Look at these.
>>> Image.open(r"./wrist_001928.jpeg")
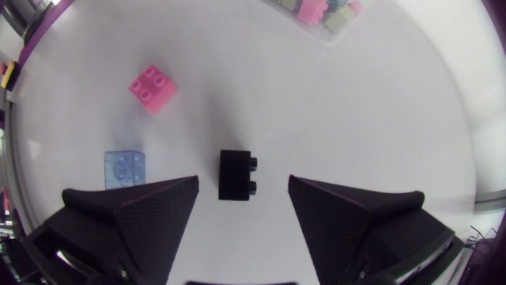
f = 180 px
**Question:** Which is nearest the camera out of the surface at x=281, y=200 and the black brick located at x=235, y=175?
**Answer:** black brick located at x=235, y=175

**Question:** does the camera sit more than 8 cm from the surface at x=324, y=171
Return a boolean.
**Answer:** True

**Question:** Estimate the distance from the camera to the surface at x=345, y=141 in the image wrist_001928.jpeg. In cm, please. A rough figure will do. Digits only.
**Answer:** 15

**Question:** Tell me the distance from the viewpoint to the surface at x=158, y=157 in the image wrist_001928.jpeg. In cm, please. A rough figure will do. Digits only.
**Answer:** 14

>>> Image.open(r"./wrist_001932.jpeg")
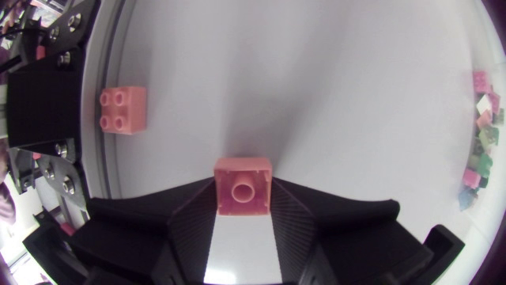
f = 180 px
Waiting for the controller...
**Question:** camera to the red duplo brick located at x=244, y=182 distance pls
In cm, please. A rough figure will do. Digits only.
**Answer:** 10

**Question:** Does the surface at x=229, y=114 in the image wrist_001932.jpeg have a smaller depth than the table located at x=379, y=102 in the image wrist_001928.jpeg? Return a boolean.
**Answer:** True

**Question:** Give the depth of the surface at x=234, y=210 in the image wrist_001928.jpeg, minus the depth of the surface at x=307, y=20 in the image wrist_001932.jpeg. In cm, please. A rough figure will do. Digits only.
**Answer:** 3

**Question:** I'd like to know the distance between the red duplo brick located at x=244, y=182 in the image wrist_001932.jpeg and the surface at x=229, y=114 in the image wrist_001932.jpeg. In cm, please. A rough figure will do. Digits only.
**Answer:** 4

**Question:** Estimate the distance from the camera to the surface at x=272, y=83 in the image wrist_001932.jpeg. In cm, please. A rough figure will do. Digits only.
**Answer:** 11

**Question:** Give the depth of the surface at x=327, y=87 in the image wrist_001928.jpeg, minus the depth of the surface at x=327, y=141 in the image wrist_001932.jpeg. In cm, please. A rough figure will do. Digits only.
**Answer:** 5

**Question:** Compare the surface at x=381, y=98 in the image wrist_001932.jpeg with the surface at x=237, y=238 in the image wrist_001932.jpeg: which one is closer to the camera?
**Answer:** surface at x=381, y=98 in the image wrist_001932.jpeg

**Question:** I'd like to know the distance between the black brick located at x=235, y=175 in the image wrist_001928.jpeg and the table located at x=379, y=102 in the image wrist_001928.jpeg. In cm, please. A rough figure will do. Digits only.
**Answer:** 18

